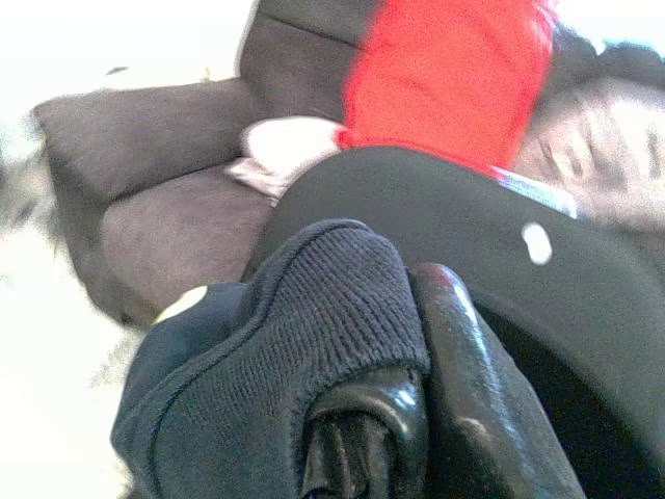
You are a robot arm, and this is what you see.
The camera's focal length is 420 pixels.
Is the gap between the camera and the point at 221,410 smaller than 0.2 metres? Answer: yes
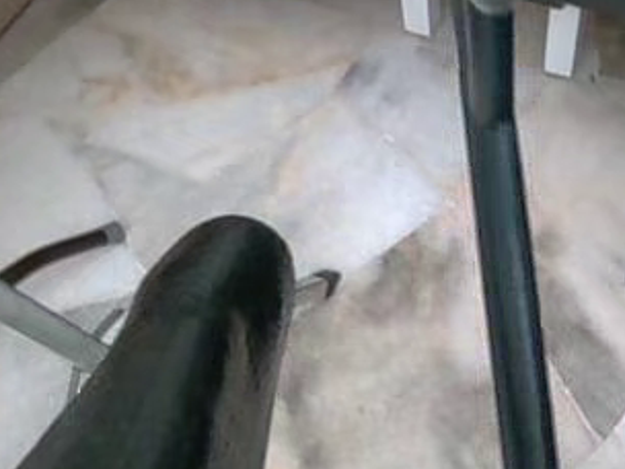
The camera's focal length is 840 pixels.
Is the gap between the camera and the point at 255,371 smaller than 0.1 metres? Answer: yes
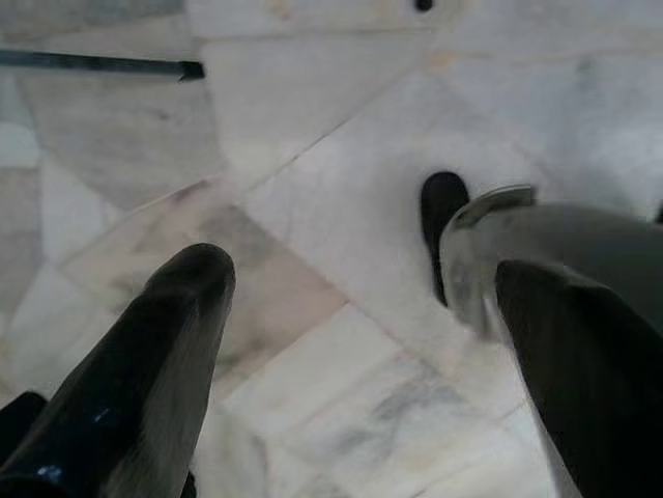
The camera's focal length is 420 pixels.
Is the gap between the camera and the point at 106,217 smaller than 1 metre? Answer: yes
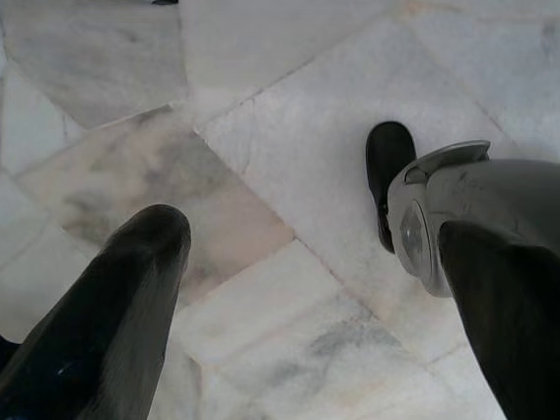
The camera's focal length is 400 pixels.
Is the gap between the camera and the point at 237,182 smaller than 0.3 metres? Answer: no
